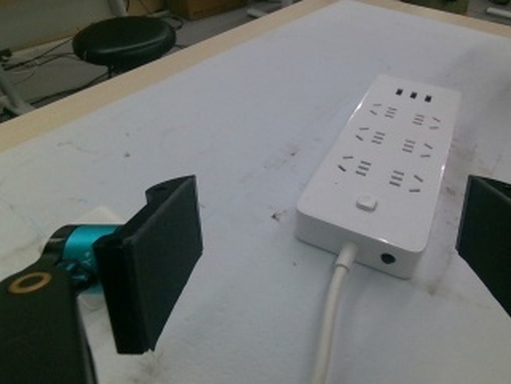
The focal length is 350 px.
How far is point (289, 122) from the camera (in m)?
0.352
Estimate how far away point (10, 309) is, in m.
0.056
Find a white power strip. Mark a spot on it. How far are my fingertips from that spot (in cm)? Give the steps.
Where the fingertips would meet: pixel (328, 215), depth ≈ 11.4 cm
White power strip: pixel (379, 170), depth ≈ 25.6 cm
Ahead = object depth - fingertip depth = 25.6 - 11.4 = 14.2 cm
Right of the fingertips ≈ 5.0 cm
Down from the fingertips ≈ -2.3 cm
Distance = √(ahead² + right² + down²) = √(14.2² + 5.0² + (-2.3)²) = 15.2 cm
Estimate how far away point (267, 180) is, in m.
0.290
